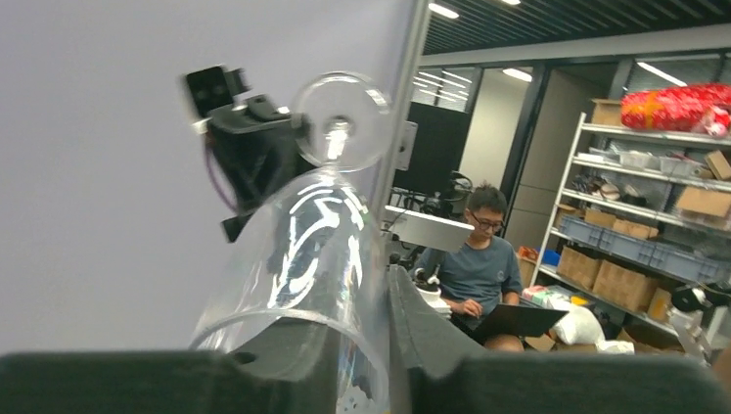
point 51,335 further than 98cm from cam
No
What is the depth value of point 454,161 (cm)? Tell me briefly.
About 99.0cm.
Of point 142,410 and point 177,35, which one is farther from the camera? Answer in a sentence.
Point 177,35 is the farther one.
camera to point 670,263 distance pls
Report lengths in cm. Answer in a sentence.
Point 670,263 sits about 313.9cm away.
